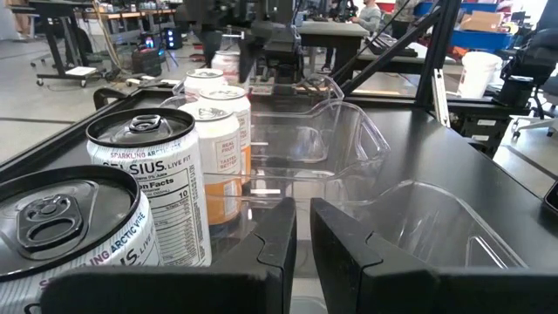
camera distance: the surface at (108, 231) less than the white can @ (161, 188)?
yep
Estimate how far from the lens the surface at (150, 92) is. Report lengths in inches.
27.6 in
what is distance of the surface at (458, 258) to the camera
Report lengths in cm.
18.7 cm
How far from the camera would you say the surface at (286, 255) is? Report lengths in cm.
6.4 cm
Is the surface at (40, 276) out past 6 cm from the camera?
yep
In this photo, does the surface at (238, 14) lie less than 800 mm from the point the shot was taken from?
yep
